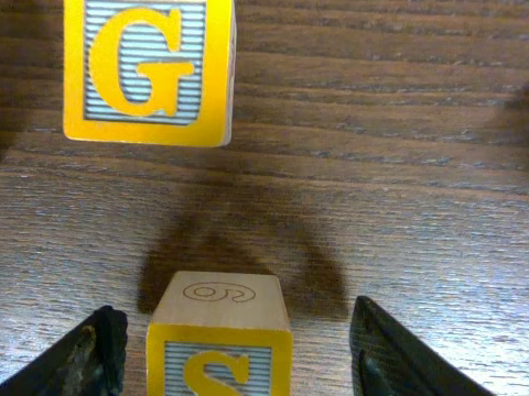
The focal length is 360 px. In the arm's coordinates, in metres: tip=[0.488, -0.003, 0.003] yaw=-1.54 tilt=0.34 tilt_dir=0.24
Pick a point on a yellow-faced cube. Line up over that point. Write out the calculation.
Yellow-faced cube: pixel (150, 78)
Where the gripper would land: (221, 325)
Gap right in the image ~ -0.012 m
Gap up in the image ~ 0.059 m
Image right, in the arm's axes = (cos(yaw), sin(yaw)) = (cos(-1.54), sin(-1.54)) = (0.031, -1.000)
Image up, in the arm's axes = (-sin(yaw), cos(yaw)) = (1.000, 0.031)
Move = gap right * image right + gap up * image up = -0.012 * (0.031, -1.000) + 0.059 * (1.000, 0.031) = (0.059, 0.014) m
Goal = tip + move = (0.488, -0.003) + (0.059, 0.014) = (0.547, 0.011) m
Distance to move = sqrt(0.059**2 + 0.014**2) = 0.061 m
Lined up to begin with (within 0.02 m)? 0.061 >= 0.02, so no
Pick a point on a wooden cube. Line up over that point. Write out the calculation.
Wooden cube: pixel (218, 337)
Where the gripper would land: (221, 325)
Gap right in the image ~ 0.001 m
Gap up in the image ~ 0.007 m, ignoring height (the point only appears below the landing spot because of the viewpoint)
Image right, in the arm's axes = (cos(yaw), sin(yaw)) = (cos(-1.54), sin(-1.54)) = (0.031, -1.000)
Image up, in the arm's axes = (-sin(yaw), cos(yaw)) = (1.000, 0.031)
Move = gap right * image right + gap up * image up = 0.001 * (0.031, -1.000) + 0.007 * (1.000, 0.031) = (0.007, -0.001) m
Goal = tip + move = (0.488, -0.003) + (0.007, -0.001) = (0.495, -0.004) m
Distance to move = sqrt(0.007**2 + (-0.001)**2) = 0.007 m
Lined up to begin with (within 0.02 m)? 0.007 < 0.02, so yes
